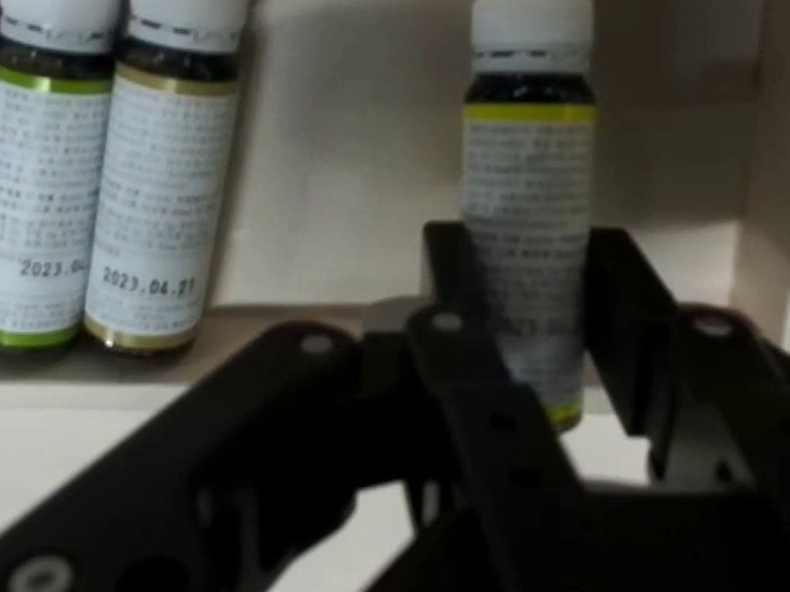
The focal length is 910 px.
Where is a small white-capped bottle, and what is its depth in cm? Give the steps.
Position in the image: (529, 163)
Edge pixels: (460, 207), (591, 214)
Apparent span = sqrt((591 - 460)^2 + (214 - 207)^2) = 131 px
Physical span: about 2.3 cm
Distance from the camera = focal length * physical span / apparent span = 910 * 2.3 / 131 = 16.0 cm
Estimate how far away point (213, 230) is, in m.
0.185
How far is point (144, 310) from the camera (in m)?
0.184
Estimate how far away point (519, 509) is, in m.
0.083
